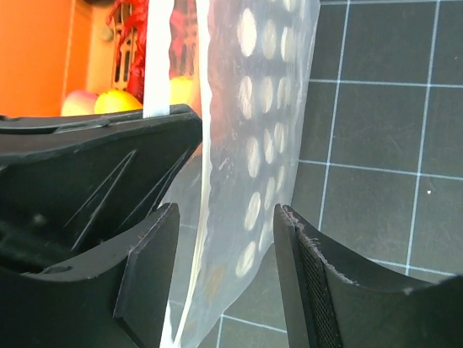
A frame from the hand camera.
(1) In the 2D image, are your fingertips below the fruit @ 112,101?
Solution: Yes.
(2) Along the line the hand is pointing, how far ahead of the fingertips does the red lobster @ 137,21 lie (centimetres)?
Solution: It's 36.7 cm.
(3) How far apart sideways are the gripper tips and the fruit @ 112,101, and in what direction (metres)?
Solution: Just about 0.141 m left.
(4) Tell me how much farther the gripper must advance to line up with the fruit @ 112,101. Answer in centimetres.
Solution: 23.6 cm from the fingertips.
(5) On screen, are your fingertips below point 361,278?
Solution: No.
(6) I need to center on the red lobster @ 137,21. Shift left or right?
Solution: Left.
